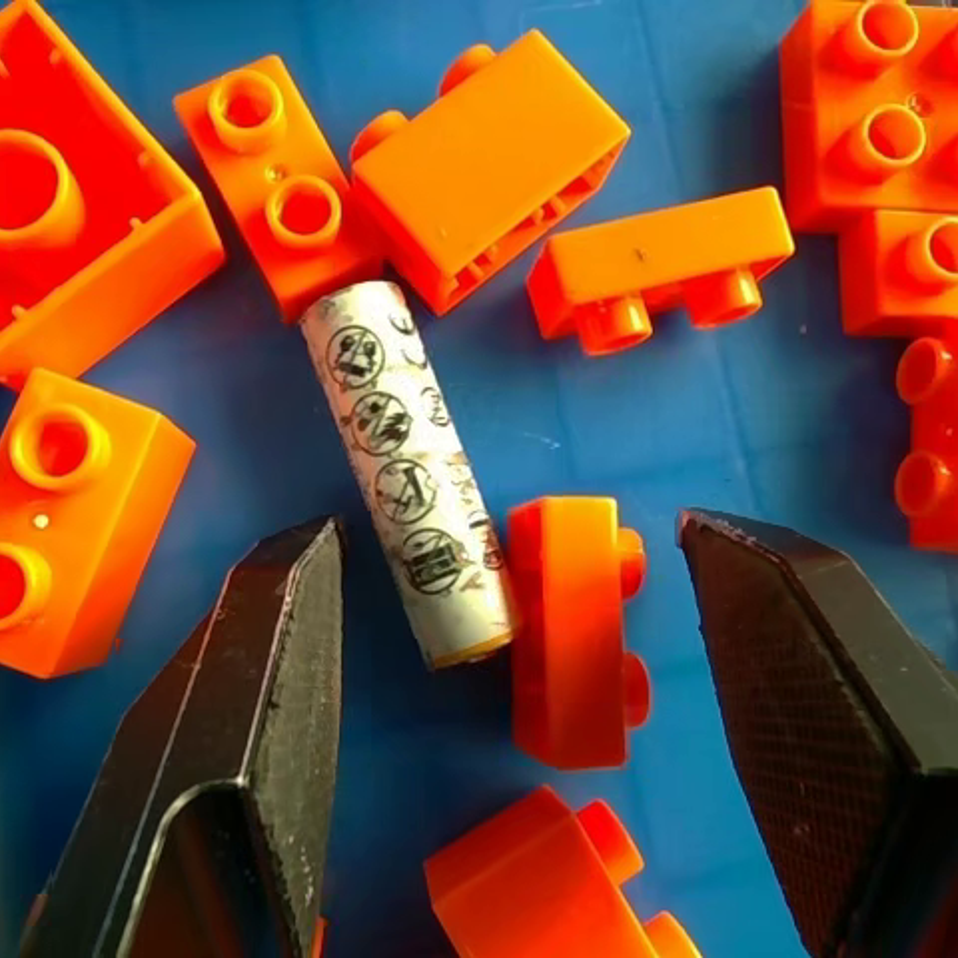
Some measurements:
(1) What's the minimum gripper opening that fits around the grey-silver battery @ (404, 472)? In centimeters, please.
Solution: 1.3 cm
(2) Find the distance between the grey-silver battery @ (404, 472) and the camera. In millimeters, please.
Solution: 94 mm
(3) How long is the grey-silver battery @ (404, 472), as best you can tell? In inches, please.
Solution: 1.9 in
